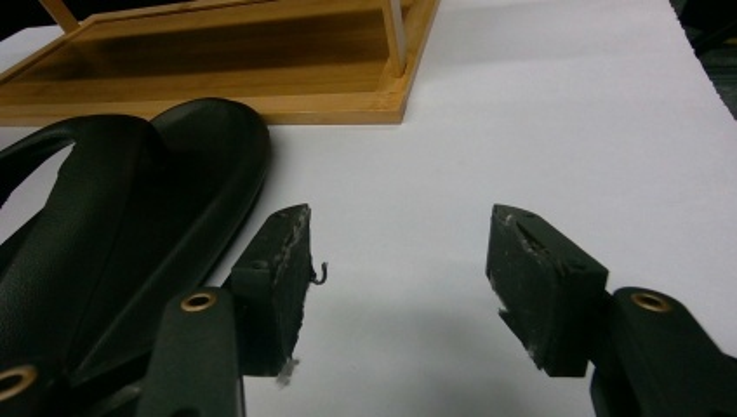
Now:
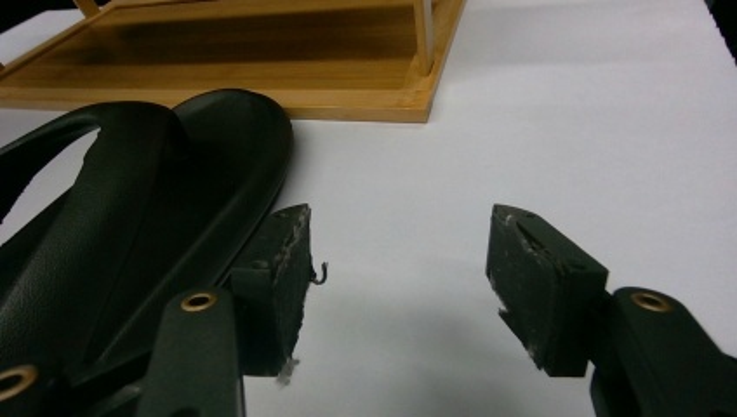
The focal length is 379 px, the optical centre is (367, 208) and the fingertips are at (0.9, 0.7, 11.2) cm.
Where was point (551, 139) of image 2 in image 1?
[525, 135]
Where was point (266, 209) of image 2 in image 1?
[246, 213]
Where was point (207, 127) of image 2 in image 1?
[185, 137]
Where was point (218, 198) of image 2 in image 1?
[196, 205]
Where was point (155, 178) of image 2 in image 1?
[131, 188]
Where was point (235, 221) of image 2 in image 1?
[213, 227]
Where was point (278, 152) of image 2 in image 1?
[256, 157]
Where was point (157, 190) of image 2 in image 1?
[135, 200]
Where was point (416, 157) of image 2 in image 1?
[391, 157]
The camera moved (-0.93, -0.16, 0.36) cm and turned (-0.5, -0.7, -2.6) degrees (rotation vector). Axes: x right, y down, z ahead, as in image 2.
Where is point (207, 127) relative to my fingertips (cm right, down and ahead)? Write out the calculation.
In image 1: (185, 137)
Lens distortion: small
Without the rotation = (185, 137) rotated by (0.5, 0.7, 2.6) degrees = (194, 126)
Parallax in x = 194 − 207 = -13 px
Pixels from centre = 194 − 367 = -173 px
Depth = (focal length × move right − pixels from centre × move ahead) / parallax = (379 × (-0.93) − (-173) × 0.36) / (-13) = (-352.47 − (-62.28)) / (-13) = -290.19 / (-13) = 22.3 cm
Right of the camera = (x − centre x) × depth / focal length = (207 − 367) × 22.3 / 379 = -9.4 cm
Down from the camera = (y − centre y) × depth / focal length = (127 − 208) × 22.3 / 379 = -4.8 cm
Offset = (right, down, depth) − fingertips = (-9.4, -4.8, 22.3) − (0.9, 0.7, 11.2) = (-10.3, -5.5, 11.1) cm
Between the fingers? no
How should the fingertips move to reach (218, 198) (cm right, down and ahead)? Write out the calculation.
In image 1: (196, 205)
Lens distortion: small
Without the rotation = (196, 205) rotated by (0.5, 0.7, 2.6) degrees = (202, 194)
Parallax in x = 202 − 218 = -16 px
Pixels from centre = 202 − 367 = -165 px
Depth = (focal length × move right − pixels from centre × move ahead) / parallax = (379 × (-0.93) − (-165) × 0.36) / (-16) = (-352.47 − (-59.4)) / (-16) = -293.07 / (-16) = 18.3 cm
Right of the camera = (x − centre x) × depth / focal length = (218 − 367) × 18.3 / 379 = -7.2 cm
Down from the camera = (y − centre y) × depth / focal length = (198 − 208) × 18.3 / 379 = -0.5 cm
Offset = (right, down, depth) − fingertips = (-7.2, -0.5, 18.3) − (0.9, 0.7, 11.2) = (-8.1, -1.2, 7.1) cm
Between the fingers? no
